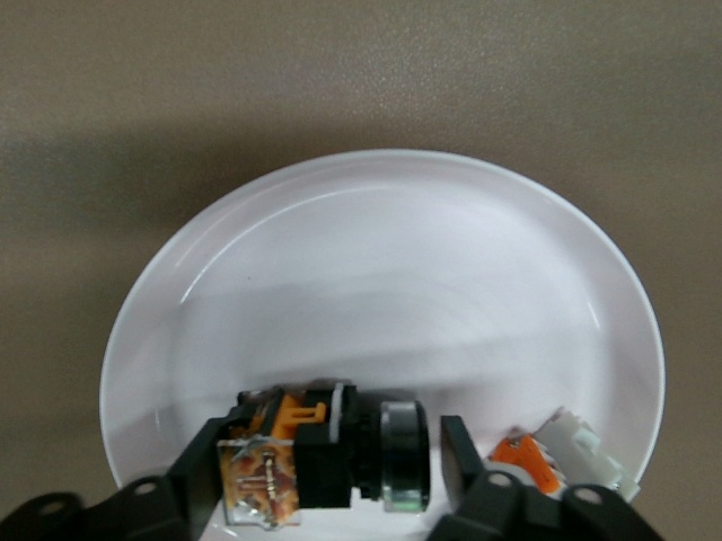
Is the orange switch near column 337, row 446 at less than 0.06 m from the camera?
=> No
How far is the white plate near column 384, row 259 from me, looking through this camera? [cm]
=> Maybe 14.2 cm.
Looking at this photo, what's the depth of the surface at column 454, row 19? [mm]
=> Looks like 125 mm.
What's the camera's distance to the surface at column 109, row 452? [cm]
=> About 13.8 cm from the camera.
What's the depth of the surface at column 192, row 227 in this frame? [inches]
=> Depth: 4.8 in.
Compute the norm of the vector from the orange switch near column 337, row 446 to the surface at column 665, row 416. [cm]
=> About 13.6 cm.
